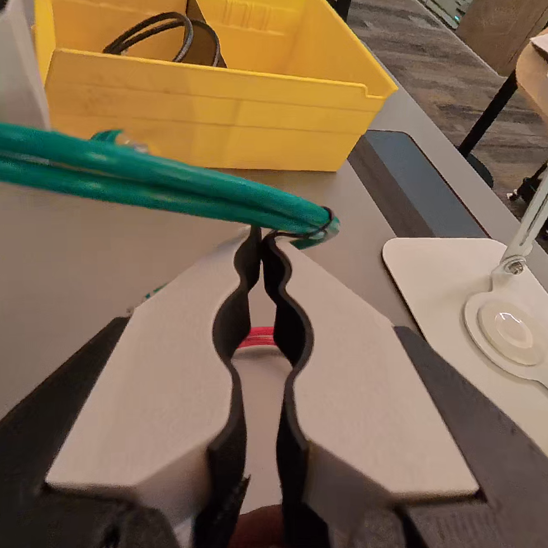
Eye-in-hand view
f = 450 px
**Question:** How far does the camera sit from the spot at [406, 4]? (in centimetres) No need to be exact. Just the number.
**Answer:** 349

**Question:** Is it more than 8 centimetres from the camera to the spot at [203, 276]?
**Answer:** yes

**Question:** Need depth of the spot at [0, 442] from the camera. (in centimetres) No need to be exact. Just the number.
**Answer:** 7

